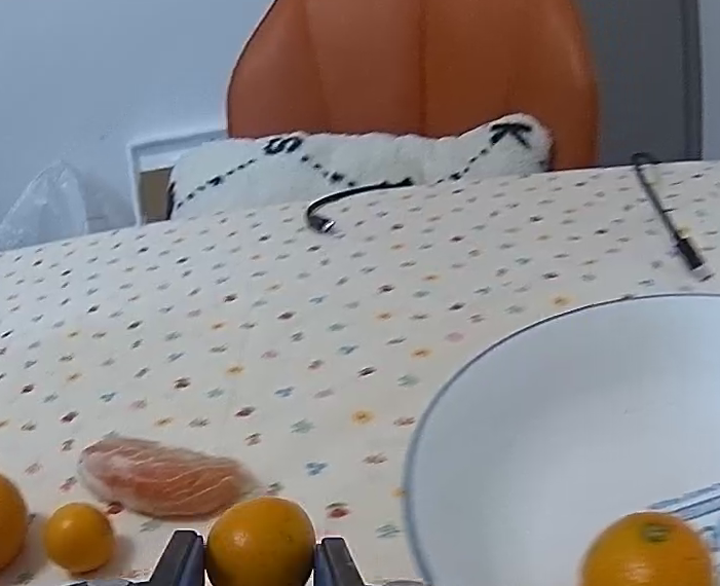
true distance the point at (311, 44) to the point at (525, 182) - 51 centimeters
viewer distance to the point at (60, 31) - 162 centimeters
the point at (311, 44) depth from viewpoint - 96 centimeters
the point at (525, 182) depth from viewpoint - 54 centimeters
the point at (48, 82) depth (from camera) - 167 centimeters
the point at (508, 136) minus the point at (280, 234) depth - 31 centimeters
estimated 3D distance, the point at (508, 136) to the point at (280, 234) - 40 centimeters
